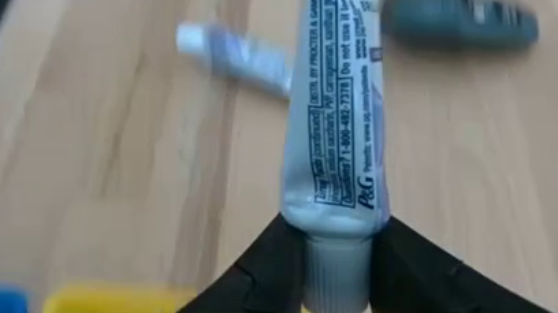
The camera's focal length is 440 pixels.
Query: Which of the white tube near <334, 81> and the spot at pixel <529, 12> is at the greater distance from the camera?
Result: The spot at pixel <529, 12>.
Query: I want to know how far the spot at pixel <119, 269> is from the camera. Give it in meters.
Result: 0.24 meters.
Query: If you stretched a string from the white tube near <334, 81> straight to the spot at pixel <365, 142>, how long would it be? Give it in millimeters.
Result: 13 millimeters.
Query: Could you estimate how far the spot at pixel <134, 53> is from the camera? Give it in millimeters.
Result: 315 millimeters.
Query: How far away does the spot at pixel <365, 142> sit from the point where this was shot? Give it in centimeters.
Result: 8 centimeters.
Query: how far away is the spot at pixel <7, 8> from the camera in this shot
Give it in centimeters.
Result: 34 centimeters.
